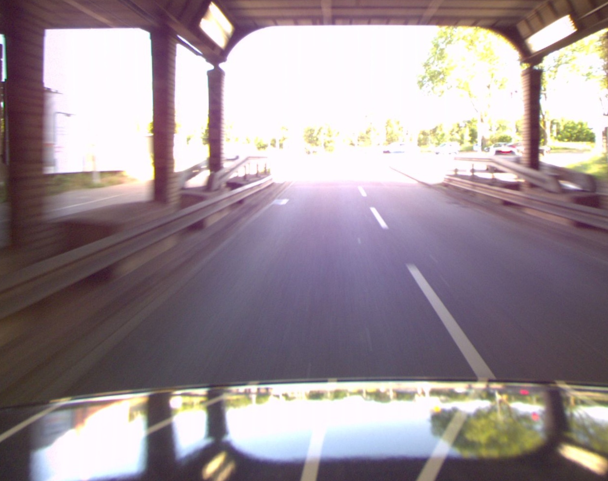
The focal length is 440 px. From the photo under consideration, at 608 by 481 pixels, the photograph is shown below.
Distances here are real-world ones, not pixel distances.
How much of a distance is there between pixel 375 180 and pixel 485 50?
52061 mm

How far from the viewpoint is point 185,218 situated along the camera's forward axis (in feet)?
24.0

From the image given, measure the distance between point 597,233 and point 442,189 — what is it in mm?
10616

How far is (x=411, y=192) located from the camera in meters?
17.7

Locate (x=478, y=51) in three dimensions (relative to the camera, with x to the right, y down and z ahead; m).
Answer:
(26.97, -28.62, 62.16)

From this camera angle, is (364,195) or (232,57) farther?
(364,195)

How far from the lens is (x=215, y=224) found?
9246 millimetres

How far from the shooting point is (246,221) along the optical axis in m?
10.3

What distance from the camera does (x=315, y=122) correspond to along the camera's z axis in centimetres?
7672

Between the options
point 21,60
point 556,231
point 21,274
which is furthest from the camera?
point 556,231

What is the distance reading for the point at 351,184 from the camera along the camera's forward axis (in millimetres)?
20449

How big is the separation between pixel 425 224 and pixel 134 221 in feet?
21.9

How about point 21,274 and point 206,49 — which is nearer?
point 21,274

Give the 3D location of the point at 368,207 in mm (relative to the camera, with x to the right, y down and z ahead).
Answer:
(1972, -991, 13073)

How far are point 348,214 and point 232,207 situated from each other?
2.90m

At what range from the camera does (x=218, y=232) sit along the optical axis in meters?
8.85

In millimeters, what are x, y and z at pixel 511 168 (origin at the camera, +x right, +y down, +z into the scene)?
(6188, -2095, 12591)

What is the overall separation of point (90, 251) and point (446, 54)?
76804 mm

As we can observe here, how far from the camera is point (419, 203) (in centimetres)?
1458

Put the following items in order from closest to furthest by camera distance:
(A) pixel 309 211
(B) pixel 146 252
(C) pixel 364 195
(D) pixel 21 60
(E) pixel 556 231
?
1. (D) pixel 21 60
2. (B) pixel 146 252
3. (E) pixel 556 231
4. (A) pixel 309 211
5. (C) pixel 364 195

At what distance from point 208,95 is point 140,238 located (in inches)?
230

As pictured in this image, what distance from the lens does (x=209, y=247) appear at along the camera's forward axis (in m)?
7.66

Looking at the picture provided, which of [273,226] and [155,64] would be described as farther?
[273,226]
